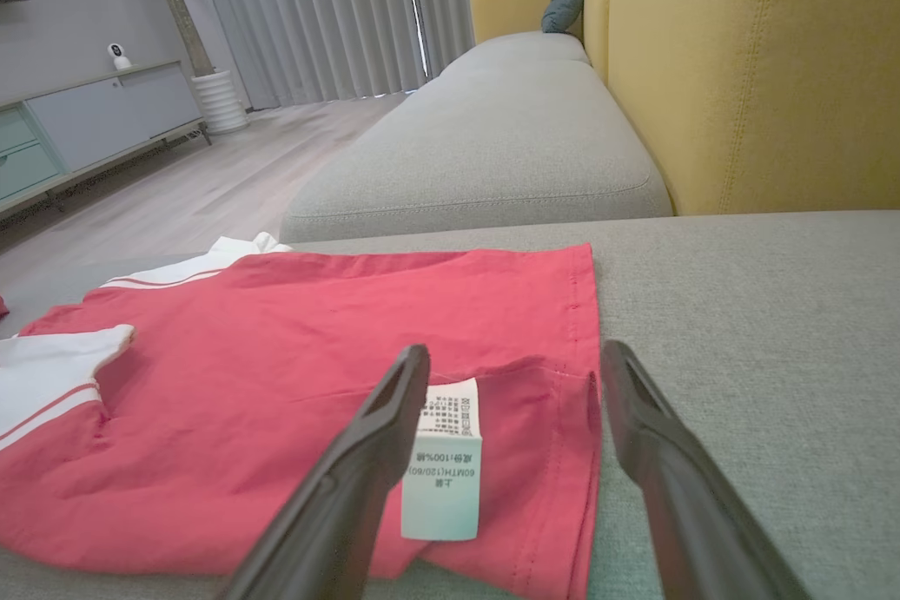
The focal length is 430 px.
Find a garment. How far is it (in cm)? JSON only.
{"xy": [300, 366], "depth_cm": 24.4}
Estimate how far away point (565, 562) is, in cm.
14.1
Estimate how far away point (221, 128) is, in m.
2.933
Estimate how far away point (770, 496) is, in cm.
16.0
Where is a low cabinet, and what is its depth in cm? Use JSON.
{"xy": [56, 132], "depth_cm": 180.0}
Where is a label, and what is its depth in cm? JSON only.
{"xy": [442, 461], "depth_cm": 14.4}
